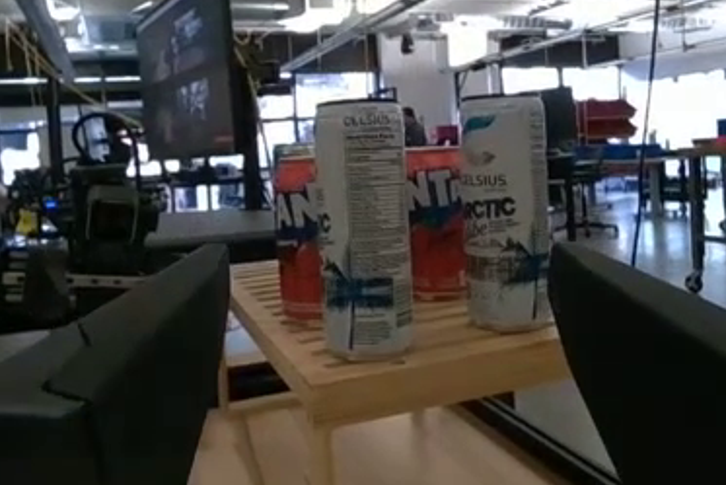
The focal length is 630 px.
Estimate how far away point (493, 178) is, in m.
0.41
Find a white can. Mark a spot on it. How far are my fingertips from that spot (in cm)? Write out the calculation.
Where the fingertips would meet: at (397, 265), depth ≈ 10.9 cm
White can: at (363, 156), depth ≈ 37.3 cm
Ahead = object depth - fingertip depth = 37.3 - 10.9 = 26.4 cm
Right of the fingertips ≈ 0.5 cm
Down from the fingertips ≈ -1.9 cm
Total distance = √(ahead² + right² + down²) = √(26.4² + 0.5² + (-1.9)²) = 26.5 cm
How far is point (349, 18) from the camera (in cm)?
506.3
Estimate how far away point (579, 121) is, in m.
4.92
